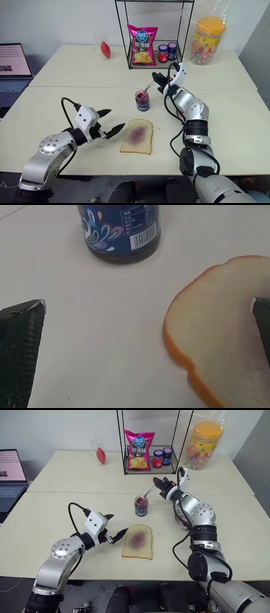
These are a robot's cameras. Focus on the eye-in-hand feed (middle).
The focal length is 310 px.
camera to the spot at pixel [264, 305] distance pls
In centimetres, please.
About 9.9 centimetres.
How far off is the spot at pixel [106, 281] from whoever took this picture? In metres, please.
About 0.211 metres.
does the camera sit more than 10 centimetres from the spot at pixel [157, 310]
Yes.
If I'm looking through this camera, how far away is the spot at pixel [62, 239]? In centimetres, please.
About 24.5 centimetres.
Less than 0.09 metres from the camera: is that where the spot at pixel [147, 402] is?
No.
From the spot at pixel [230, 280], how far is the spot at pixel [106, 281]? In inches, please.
About 3.2 inches.
